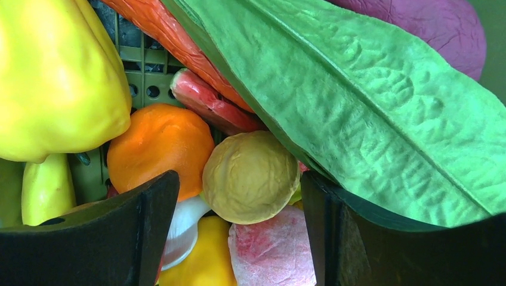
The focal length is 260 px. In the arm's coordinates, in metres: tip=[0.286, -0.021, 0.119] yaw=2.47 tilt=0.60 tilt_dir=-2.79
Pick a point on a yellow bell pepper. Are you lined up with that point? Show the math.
Yellow bell pepper: pixel (65, 98)
Going straight down, the gripper lands at: (239, 175)
Error right in the picture: about -0.079 m
Error up in the picture: about 0.047 m
Picture right, in the arm's axes = (cos(yaw), sin(yaw)) = (cos(2.47), sin(2.47)) = (-0.783, 0.622)
Picture up, in the arm's axes = (-sin(yaw), cos(yaw)) = (-0.622, -0.783)
Move = error right * picture right + error up * picture up = -0.079 * (-0.783, 0.622) + 0.047 * (-0.622, -0.783) = (0.033, -0.086) m
Goal = tip + move = (0.286, -0.021) + (0.033, -0.086) = (0.319, -0.107) m
Distance to move = sqrt(0.033^2 + (-0.086)^2) = 0.092 m
Lined up (within 0.02 m)? 0.092 >= 0.02, so no
